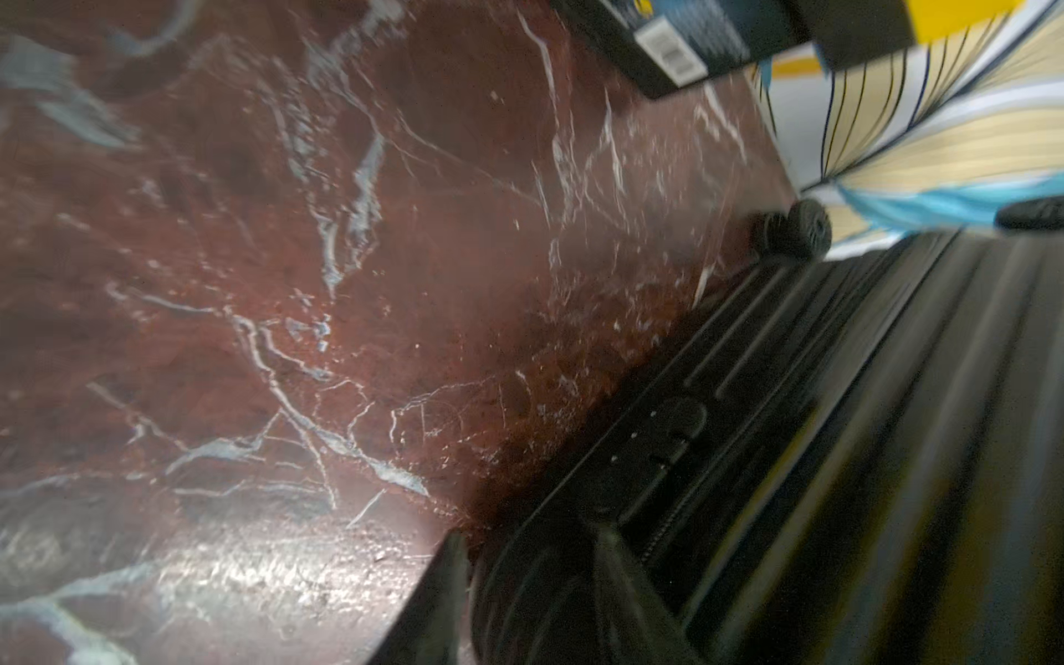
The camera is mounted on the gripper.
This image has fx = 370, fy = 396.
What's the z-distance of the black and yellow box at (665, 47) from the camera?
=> around 19.6 cm
